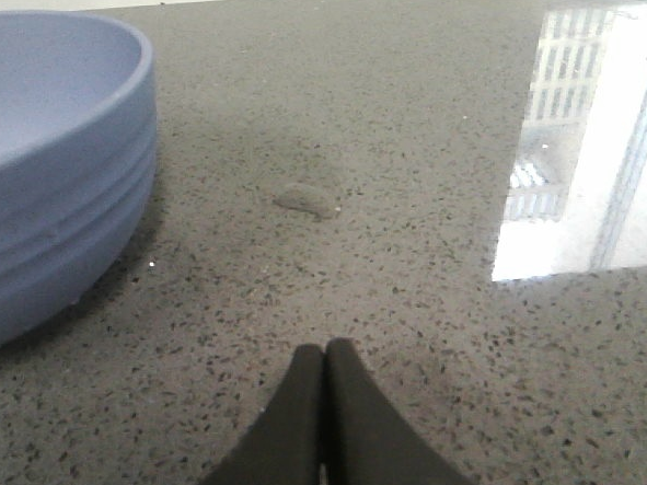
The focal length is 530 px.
Between the light blue ribbed bowl at <49, 159> and the spot at <159, 101>, how much farther out is the latter? Measure in m. Roughly is fine. Number only.
Answer: 0.20
Which is closer to the camera if you compare the spot at <13, 267> and the spot at <570, 255>?
Answer: spot at <13, 267>
Could you estimate how far the speckled grey bench at <411, 258> is from the camera? Measure in m. Roughly is fine. Number only.
Answer: 0.19
Estimate how far from the lens the spot at <461, 254> is. Measure in m. Roughly is fine. Number only.
Answer: 0.19
Between the spot at <364, 372> and the spot at <508, 223>, how much farther out is the latter? Measure in m. Roughly is fine. Number only.
Answer: 0.11
The spot at <555, 382> is how far from the camera? Measure in m. Roughly is fine. Number only.
Answer: 0.15
Measure how far the spot at <13, 267> and the light blue ribbed bowl at <49, 159> are from each other. Measure in m. Roughly is fine. Number only.
Answer: 0.03
